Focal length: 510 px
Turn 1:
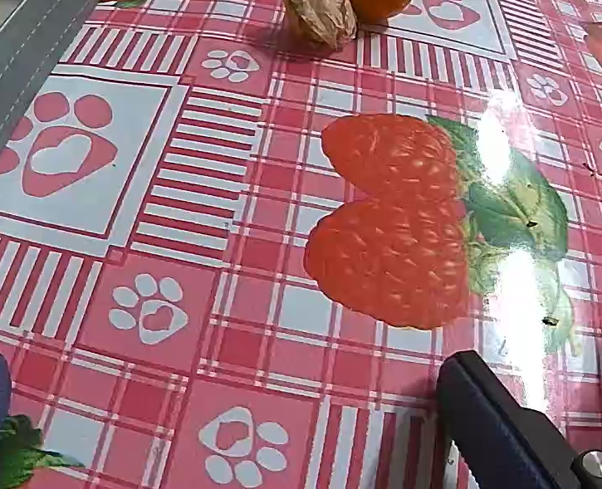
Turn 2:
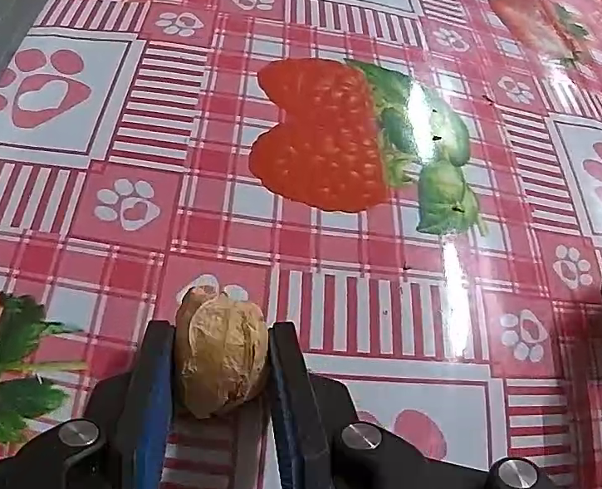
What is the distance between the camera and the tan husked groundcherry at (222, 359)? about 10.5 centimetres
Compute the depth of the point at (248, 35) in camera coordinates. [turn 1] about 18.3 centimetres
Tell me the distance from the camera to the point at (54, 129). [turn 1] about 14.7 centimetres
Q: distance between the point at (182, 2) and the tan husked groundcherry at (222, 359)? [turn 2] about 17.0 centimetres
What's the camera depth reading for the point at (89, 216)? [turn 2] about 14.2 centimetres
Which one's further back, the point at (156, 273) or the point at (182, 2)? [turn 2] the point at (182, 2)
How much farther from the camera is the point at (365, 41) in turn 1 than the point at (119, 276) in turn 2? 5.5 centimetres
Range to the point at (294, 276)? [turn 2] about 14.8 centimetres
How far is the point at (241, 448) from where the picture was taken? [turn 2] about 12.0 centimetres
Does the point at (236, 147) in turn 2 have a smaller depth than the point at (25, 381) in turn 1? no
